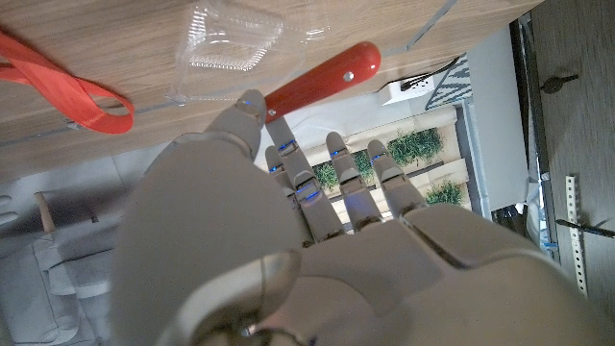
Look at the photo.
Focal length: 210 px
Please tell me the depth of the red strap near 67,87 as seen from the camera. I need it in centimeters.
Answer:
24.9
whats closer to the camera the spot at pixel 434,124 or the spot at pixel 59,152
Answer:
spot at pixel 59,152
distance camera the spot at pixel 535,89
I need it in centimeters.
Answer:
137.3
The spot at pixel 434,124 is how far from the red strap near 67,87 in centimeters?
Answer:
88.7
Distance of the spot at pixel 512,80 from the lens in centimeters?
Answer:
141.0
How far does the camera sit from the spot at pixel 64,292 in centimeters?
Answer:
62.9
